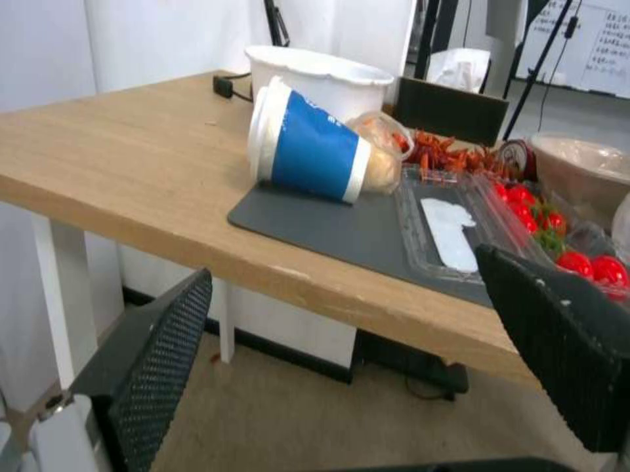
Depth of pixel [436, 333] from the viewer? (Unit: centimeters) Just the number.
22.7
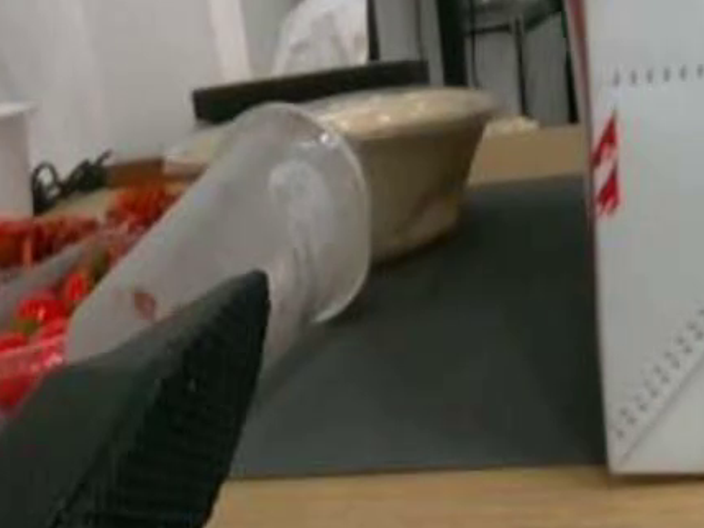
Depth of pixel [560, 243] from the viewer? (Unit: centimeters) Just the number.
44.7
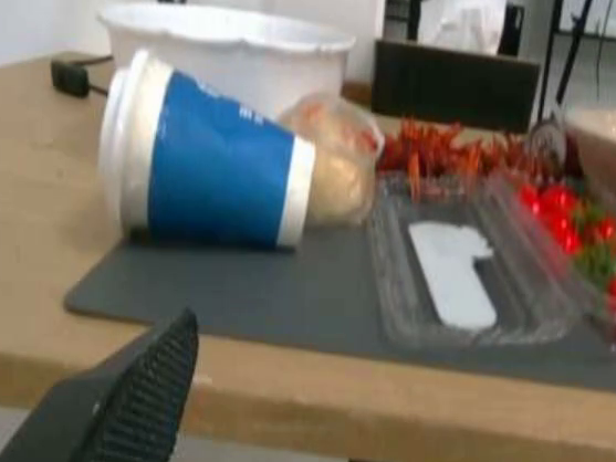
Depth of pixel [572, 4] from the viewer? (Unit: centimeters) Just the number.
238.1
